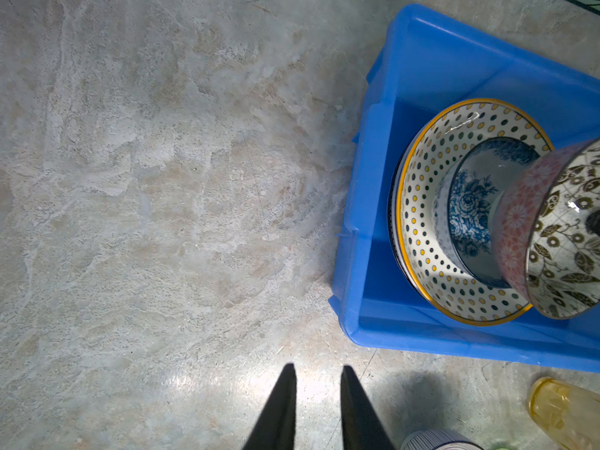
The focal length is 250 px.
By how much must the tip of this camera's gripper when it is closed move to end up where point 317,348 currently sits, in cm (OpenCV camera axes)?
(1.5, 7.4, 18.2)

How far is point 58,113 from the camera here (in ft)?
0.816

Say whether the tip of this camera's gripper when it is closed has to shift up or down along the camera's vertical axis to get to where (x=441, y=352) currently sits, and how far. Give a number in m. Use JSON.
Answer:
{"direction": "down", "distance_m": 0.040}

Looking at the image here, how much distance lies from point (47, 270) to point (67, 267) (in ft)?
0.053

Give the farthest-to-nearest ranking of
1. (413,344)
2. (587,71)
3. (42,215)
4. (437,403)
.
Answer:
(587,71) → (437,403) → (42,215) → (413,344)

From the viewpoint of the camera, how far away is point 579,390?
27.7 centimetres

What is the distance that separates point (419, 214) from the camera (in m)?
0.247

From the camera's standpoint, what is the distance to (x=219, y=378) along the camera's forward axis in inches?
10.32

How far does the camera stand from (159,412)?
0.255 meters

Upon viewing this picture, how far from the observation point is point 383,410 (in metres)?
0.283

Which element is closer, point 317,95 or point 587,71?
point 317,95

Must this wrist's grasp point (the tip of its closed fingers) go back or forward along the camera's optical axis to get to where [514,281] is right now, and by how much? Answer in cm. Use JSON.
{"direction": "forward", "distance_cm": 7.0}

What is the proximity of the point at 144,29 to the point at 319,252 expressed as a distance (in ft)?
0.869

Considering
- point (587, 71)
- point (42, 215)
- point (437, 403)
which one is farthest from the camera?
point (587, 71)

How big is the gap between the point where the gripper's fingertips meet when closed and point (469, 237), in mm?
177

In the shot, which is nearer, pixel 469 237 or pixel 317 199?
pixel 469 237

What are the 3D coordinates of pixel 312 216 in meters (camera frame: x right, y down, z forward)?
(0.015, -0.008, 0.276)

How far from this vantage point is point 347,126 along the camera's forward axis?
0.282 meters

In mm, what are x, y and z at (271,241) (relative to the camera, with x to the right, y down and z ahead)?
(-29, 17, 270)

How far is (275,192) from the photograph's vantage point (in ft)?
0.890

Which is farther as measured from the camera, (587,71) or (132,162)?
(587,71)

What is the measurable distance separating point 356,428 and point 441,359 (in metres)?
0.299

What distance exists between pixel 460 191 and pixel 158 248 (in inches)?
10.92

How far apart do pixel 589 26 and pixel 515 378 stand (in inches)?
18.04

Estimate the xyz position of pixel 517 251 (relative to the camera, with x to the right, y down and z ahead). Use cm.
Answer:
(13.9, 1.6, 15.1)

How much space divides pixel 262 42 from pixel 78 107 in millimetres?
183

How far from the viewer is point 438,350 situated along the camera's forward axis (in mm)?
187
